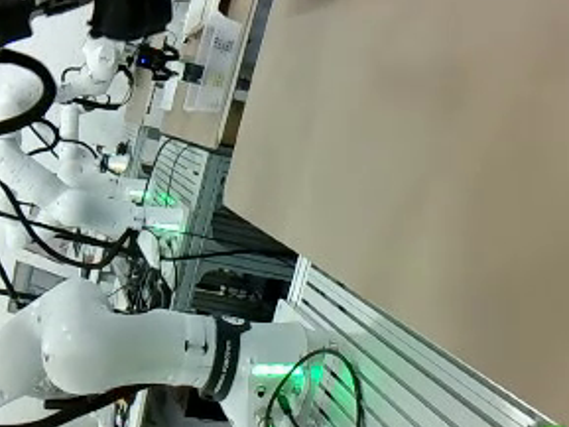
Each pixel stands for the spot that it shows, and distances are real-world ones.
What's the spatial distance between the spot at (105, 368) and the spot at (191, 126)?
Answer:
1.412 meters
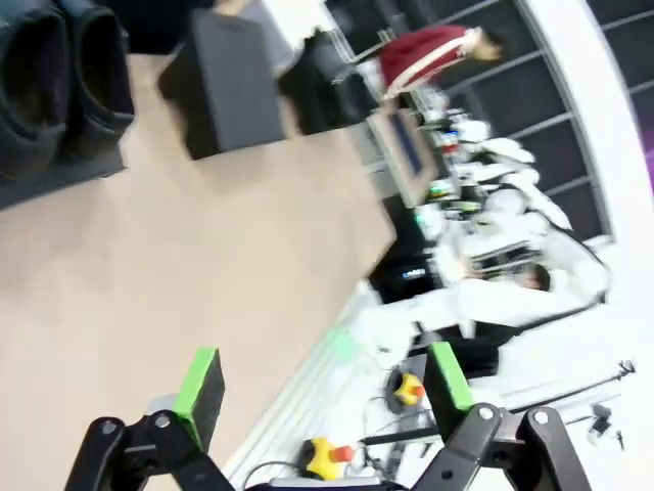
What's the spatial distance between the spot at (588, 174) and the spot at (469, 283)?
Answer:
3.916 meters
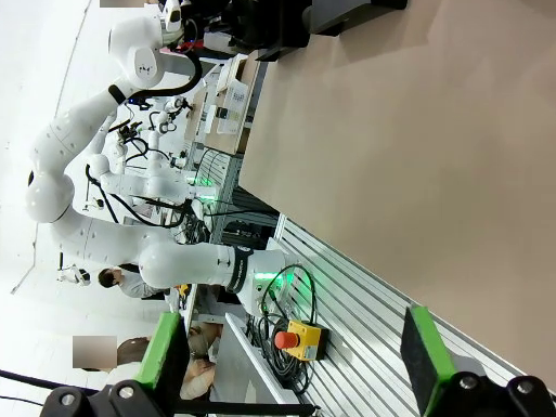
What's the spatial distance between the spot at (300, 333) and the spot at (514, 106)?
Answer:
0.630 meters
